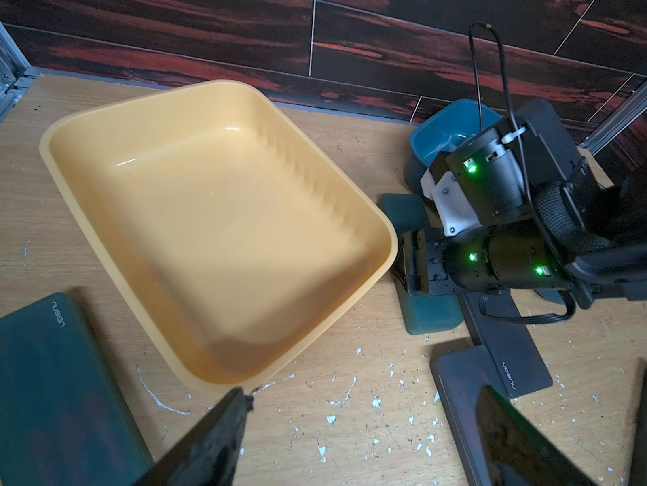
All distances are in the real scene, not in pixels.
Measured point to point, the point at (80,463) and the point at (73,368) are 2.8in apart.
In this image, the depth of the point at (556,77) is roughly 19.7in.
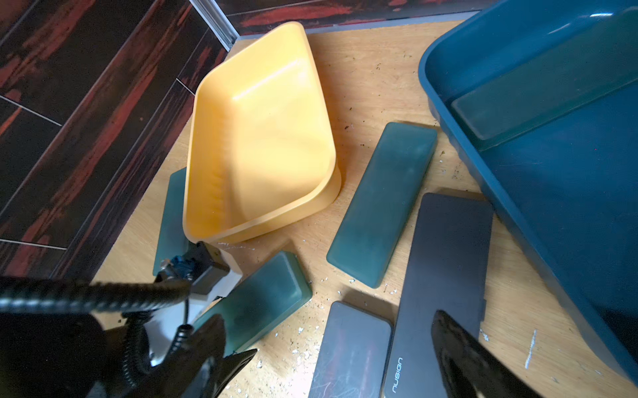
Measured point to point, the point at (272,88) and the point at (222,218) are 10.5in apart.
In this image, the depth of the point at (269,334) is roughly 11.6in.
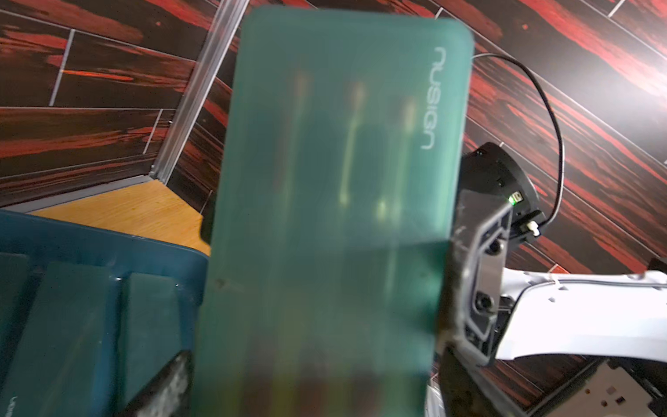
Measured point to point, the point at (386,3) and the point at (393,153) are 23.2in apart.
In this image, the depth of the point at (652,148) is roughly 22.0in.
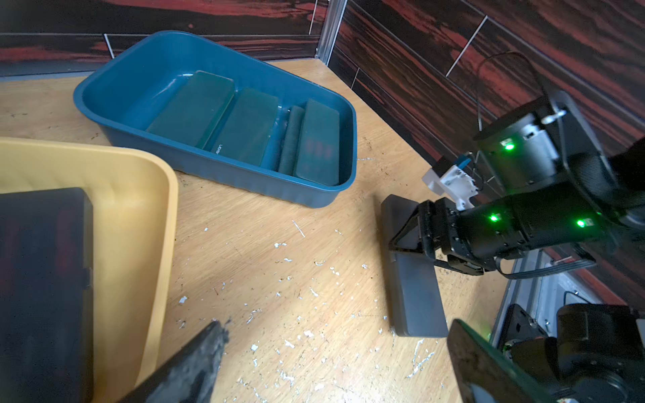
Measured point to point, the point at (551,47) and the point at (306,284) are 22.2in apart.
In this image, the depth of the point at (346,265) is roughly 13.3in.
